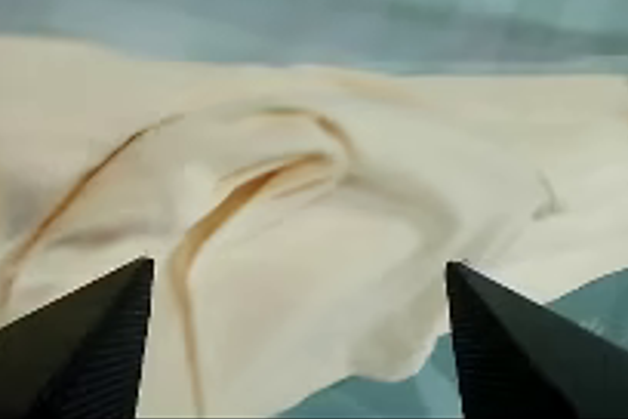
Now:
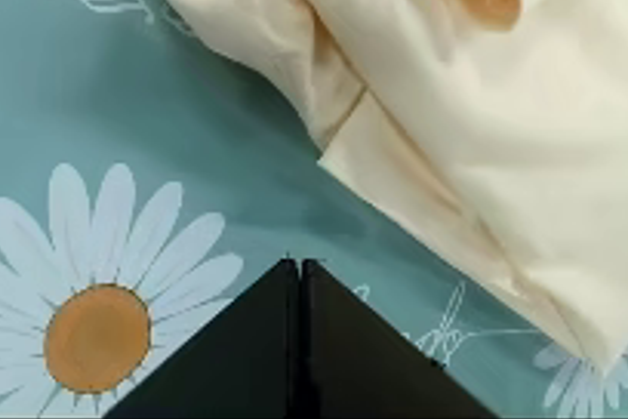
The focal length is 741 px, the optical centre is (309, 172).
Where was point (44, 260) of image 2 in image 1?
out of view
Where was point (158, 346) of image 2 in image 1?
out of view
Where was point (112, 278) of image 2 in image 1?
out of view
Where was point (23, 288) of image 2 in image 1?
out of view
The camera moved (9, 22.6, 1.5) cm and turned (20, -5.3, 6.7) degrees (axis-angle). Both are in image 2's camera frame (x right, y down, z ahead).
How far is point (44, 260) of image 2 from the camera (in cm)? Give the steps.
In image 1: out of view, so can't triangulate
Depth by eye ≈ 23.8 cm
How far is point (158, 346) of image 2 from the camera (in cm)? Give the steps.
In image 1: out of view, so can't triangulate
Depth by eye ≈ 26.5 cm
